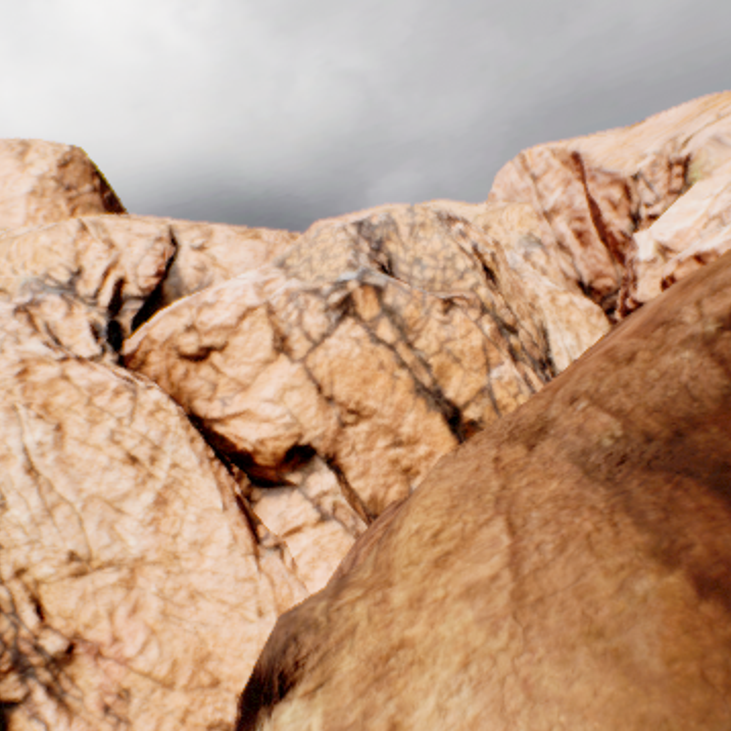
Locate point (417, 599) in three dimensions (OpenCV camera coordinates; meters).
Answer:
(0.28, 1.25, 3.38)

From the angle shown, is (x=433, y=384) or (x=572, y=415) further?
(x=433, y=384)

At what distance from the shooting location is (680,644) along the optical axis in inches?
98.9

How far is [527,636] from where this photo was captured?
283cm

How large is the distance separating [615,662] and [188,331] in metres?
30.2

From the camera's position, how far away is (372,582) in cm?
384

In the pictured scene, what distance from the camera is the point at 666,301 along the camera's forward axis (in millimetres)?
5983

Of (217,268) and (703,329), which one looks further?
(217,268)

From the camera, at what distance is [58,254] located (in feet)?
104

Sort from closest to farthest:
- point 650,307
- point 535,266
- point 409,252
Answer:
1. point 650,307
2. point 409,252
3. point 535,266

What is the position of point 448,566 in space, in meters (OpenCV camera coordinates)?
(0.47, 1.13, 3.55)

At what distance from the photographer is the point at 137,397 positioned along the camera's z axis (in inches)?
1119

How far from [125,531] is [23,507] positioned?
140 inches

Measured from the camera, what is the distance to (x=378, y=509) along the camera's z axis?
30.7 meters

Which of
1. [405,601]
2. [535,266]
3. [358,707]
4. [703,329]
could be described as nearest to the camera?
[358,707]

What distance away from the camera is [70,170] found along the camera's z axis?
6063 centimetres

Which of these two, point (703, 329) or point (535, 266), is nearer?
point (703, 329)

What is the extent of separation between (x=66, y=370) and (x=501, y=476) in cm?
2594

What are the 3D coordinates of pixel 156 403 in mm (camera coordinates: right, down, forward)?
(-8831, 1728, 28803)

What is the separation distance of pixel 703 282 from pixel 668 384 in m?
1.25

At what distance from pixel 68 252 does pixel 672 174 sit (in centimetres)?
3224

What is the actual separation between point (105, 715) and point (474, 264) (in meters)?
27.0

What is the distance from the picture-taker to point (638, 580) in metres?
2.89
